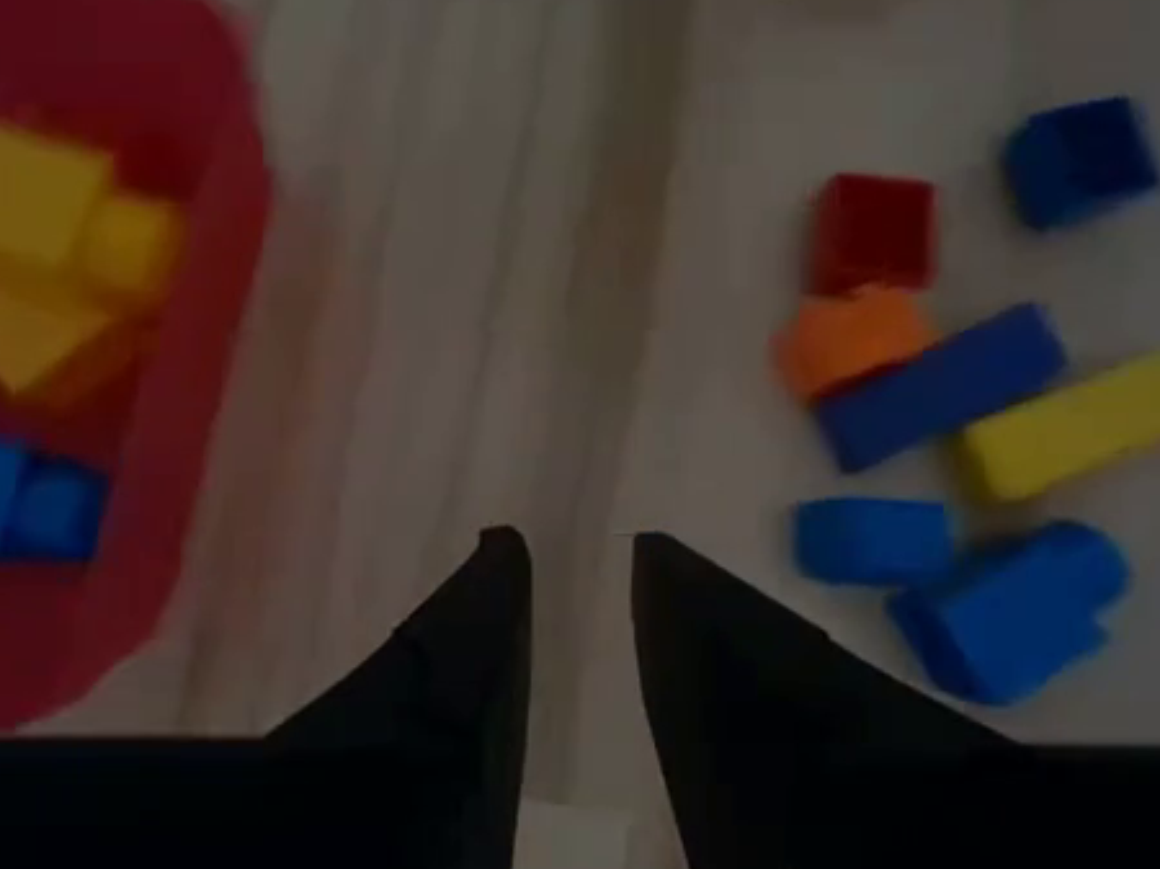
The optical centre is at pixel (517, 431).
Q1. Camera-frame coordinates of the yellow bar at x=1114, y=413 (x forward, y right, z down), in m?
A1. (0.254, 0.184, -0.005)

